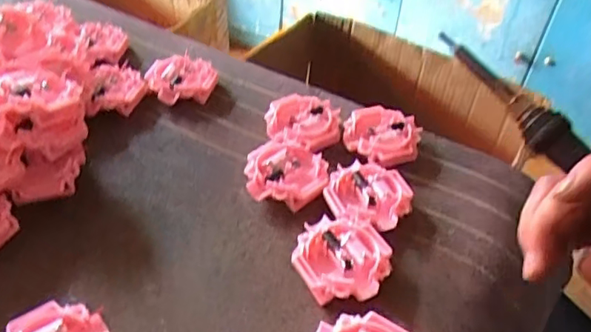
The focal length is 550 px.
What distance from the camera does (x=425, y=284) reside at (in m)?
0.310

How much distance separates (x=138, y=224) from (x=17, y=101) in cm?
10.2

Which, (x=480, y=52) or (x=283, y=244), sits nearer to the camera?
(x=283, y=244)

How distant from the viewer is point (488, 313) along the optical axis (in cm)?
31.2

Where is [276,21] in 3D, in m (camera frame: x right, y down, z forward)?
(-0.050, -0.381, 1.455)

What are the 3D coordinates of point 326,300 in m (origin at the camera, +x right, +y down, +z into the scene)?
(0.017, 0.072, 0.296)

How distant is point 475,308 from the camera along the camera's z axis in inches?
12.12

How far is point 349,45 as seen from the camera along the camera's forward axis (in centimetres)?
83.9

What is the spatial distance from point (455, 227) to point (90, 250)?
8.67 inches

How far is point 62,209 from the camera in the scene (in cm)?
34.1

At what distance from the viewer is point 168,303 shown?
0.297 metres

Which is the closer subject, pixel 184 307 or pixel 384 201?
pixel 184 307

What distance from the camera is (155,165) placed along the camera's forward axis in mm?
373

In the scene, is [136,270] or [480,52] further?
[480,52]

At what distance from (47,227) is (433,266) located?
0.751 feet

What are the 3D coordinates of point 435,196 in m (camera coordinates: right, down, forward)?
(0.092, 0.020, 0.363)

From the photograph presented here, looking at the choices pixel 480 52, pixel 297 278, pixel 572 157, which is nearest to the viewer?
pixel 572 157

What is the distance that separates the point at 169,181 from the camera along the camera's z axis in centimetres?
36.3

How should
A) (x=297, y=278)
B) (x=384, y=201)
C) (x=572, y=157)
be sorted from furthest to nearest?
(x=384, y=201)
(x=297, y=278)
(x=572, y=157)

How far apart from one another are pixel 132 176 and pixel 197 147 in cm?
5.1

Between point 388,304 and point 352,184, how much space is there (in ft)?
0.275

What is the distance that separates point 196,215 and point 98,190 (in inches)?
2.68

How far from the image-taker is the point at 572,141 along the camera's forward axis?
0.891 ft
